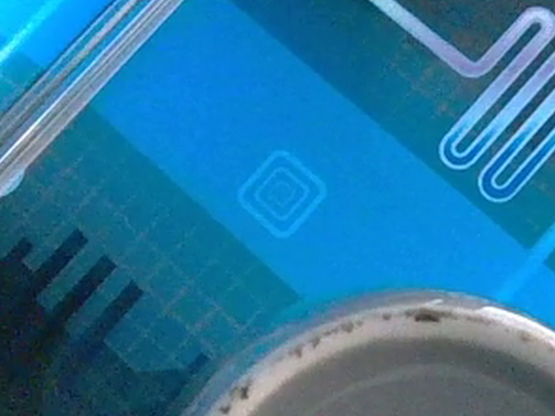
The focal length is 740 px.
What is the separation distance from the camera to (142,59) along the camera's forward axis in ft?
2.813

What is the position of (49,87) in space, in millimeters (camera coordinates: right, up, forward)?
(-238, 126, 840)

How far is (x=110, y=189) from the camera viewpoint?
2.727ft

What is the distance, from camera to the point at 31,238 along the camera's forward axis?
0.836 meters

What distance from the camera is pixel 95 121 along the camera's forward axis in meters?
0.853

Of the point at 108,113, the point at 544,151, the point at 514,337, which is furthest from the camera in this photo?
the point at 108,113

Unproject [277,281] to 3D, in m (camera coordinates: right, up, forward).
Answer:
(0.001, -0.077, 0.769)

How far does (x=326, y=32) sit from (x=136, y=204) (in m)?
0.276

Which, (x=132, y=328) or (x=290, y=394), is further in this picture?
(x=132, y=328)

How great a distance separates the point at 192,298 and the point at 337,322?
72.0cm

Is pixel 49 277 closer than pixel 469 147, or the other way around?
pixel 469 147

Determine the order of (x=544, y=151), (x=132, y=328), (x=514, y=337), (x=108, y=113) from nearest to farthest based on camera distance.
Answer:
(x=514, y=337) → (x=544, y=151) → (x=132, y=328) → (x=108, y=113)

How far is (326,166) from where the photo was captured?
786 mm

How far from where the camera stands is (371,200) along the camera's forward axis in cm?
76.7

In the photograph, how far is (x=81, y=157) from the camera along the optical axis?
2.776 feet

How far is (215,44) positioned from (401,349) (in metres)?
0.795

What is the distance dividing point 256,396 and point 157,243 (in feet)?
2.432

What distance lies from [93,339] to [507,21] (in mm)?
554

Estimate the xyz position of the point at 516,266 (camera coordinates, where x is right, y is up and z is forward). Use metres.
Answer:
(0.242, -0.058, 0.718)

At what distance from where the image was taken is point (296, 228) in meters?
0.778

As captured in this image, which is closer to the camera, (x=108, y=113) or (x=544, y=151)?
(x=544, y=151)

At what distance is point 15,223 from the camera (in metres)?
0.844

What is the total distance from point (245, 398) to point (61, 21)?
0.794 m
